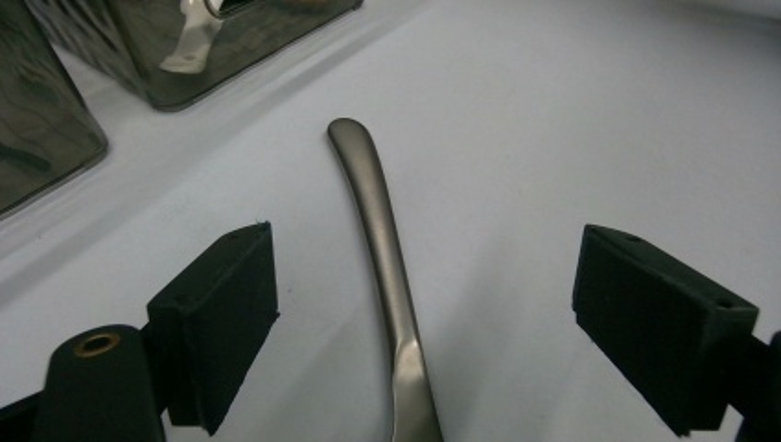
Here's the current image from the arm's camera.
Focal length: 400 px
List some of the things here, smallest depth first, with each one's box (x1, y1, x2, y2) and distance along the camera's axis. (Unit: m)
1. silver metal utensil: [328, 118, 444, 442], 0.115 m
2. dark transparent plastic container: [0, 0, 107, 217], 0.138 m
3. dark transparent plastic container: [28, 0, 363, 110], 0.163 m

